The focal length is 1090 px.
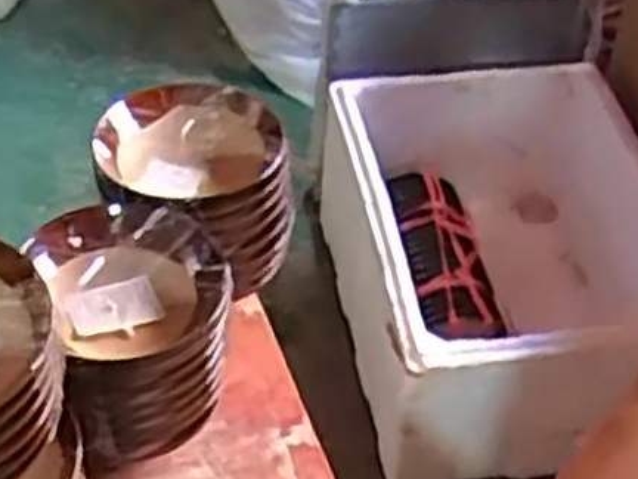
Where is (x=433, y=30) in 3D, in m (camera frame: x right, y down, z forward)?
(0.186, -0.341, 1.818)

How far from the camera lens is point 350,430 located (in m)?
1.75

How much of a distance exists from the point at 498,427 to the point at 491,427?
11mm

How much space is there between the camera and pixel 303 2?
7.829 feet

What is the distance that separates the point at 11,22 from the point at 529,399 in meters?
1.79

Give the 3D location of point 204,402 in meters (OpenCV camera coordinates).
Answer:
(-0.089, 0.128, 0.843)

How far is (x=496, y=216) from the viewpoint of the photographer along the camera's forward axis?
6.220ft

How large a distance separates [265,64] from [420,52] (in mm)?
714

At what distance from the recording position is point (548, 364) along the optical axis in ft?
4.57

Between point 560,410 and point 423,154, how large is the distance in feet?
1.69

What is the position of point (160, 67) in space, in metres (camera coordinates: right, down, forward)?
(-0.377, -0.407, 2.585)

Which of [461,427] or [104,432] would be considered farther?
[461,427]

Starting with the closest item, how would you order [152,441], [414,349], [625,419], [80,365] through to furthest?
[625,419], [80,365], [152,441], [414,349]

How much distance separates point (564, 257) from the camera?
6.369 ft

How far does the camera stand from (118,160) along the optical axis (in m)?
0.94

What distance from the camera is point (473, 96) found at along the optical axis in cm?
180.6

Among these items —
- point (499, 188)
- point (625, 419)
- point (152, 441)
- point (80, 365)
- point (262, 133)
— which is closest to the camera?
point (625, 419)

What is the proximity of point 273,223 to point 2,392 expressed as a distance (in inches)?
13.60

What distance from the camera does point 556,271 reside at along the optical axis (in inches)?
76.38

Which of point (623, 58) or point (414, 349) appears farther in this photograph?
point (623, 58)

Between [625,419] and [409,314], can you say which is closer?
[625,419]

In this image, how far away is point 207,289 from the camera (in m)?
0.81

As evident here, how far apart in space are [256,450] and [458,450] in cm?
64.2
